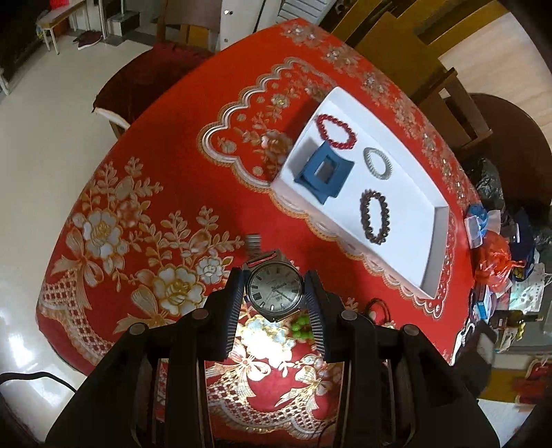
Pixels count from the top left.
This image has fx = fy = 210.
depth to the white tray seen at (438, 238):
33.2 cm
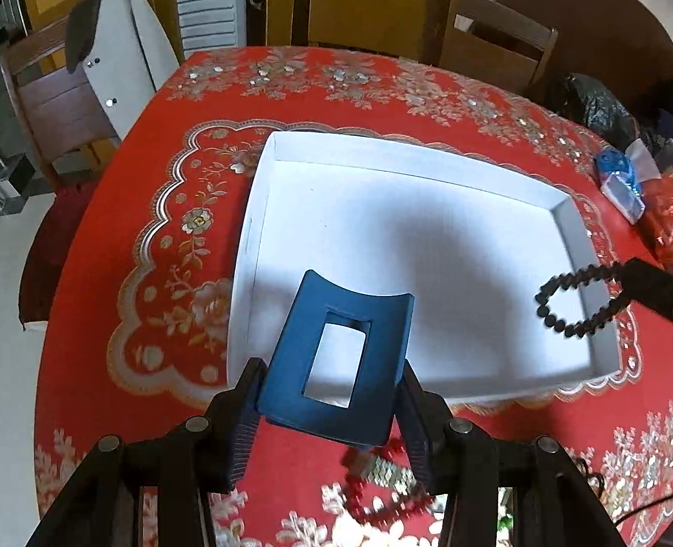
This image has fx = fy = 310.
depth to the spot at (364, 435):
9.6 cm
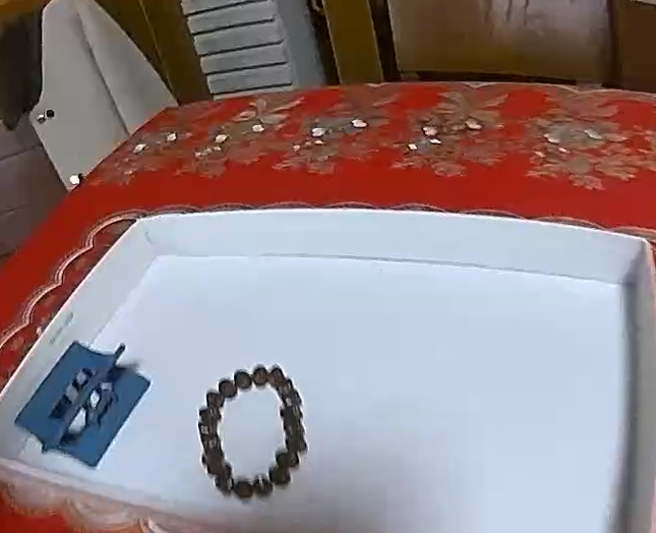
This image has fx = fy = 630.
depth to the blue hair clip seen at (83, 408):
32.1 cm
